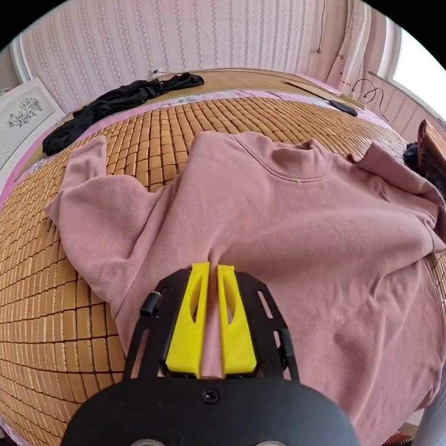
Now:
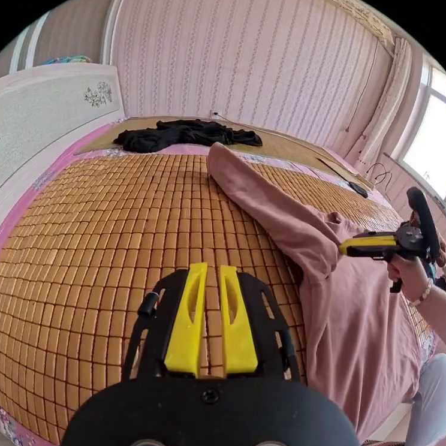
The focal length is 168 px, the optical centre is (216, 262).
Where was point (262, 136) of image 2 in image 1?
[206, 75]
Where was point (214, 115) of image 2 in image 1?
[154, 73]
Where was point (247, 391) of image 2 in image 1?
on the gripper
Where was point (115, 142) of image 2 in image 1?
[43, 151]
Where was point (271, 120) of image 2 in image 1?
[222, 58]
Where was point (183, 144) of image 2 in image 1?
[99, 121]
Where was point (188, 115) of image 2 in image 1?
[127, 84]
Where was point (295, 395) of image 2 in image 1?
on the gripper
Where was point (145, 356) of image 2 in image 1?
on the gripper
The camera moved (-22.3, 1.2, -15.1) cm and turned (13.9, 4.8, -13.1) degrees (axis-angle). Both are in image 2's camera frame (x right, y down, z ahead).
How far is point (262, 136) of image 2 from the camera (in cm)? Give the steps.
Same point in image 1: (206, 75)
Lens distortion: too large to triangulate
Depth ≈ 107.3 cm
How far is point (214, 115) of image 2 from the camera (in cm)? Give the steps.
Same point in image 1: (154, 73)
Lens distortion: too large to triangulate
Depth ≈ 125.4 cm
